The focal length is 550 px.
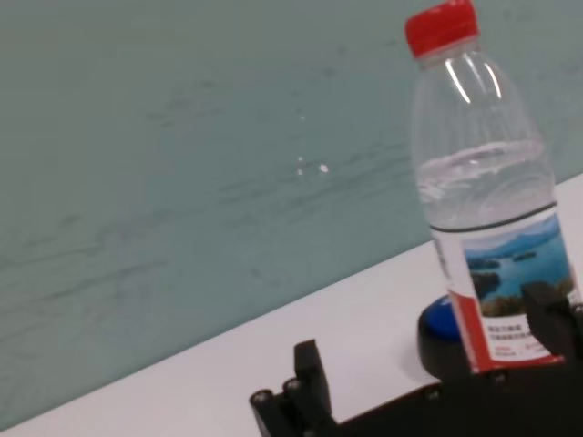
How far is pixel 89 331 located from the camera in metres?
0.52

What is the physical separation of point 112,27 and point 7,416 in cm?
36.4

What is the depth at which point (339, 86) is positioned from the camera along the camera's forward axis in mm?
568

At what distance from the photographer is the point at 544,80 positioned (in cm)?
65.6

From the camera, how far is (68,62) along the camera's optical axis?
478 millimetres

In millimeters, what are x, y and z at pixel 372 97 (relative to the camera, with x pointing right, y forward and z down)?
(78, 583, -139)

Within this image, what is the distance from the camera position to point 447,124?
9.92 inches

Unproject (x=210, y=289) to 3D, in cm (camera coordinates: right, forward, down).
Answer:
(-8.9, 55.7, 6.2)

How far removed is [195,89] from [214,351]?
0.804ft

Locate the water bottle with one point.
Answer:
(491,218)

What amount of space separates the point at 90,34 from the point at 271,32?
16.5 centimetres

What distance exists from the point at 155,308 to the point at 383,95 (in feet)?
1.06

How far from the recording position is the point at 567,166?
2.267 feet

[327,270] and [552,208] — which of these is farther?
[327,270]

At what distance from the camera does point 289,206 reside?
57.1cm

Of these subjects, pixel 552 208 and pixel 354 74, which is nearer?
pixel 552 208

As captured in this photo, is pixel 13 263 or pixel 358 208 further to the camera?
pixel 358 208

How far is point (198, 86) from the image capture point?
51.9 cm
